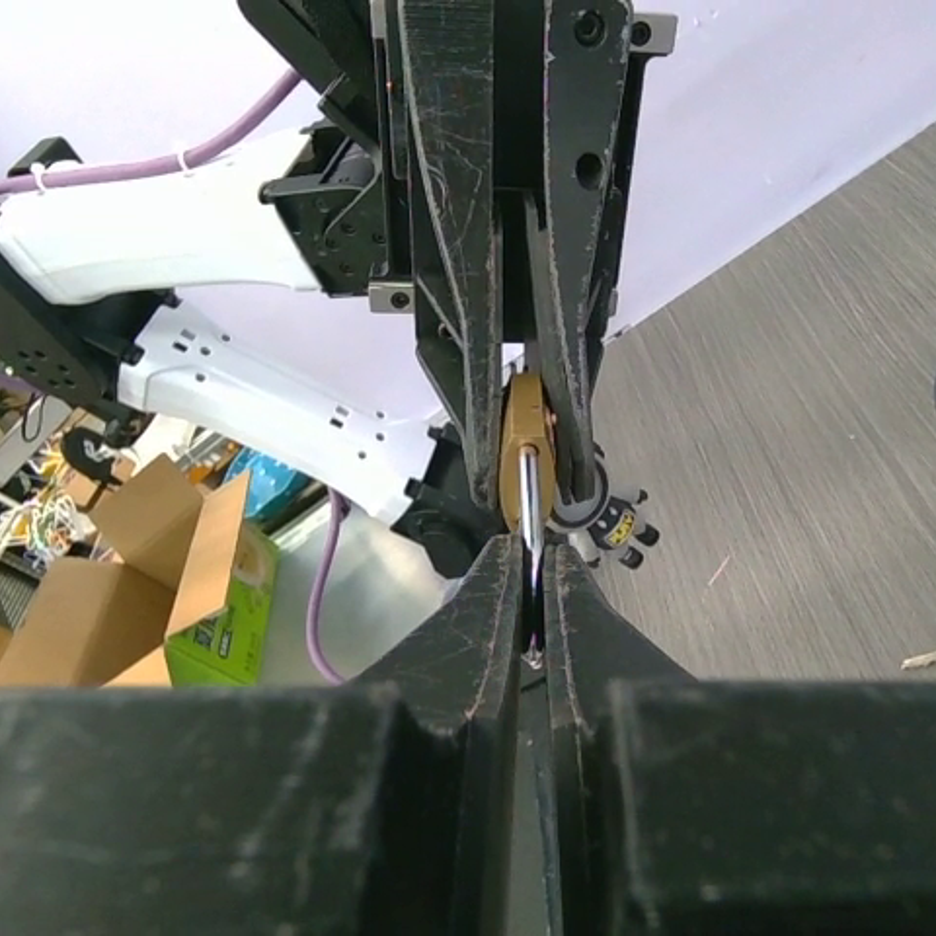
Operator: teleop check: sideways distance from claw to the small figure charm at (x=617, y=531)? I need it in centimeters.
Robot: Right: 2.4 centimeters.
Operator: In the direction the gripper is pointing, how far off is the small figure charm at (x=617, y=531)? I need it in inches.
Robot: Approximately 1.9 inches.
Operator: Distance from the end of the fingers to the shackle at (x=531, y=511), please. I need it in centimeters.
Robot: Approximately 1.2 centimeters.
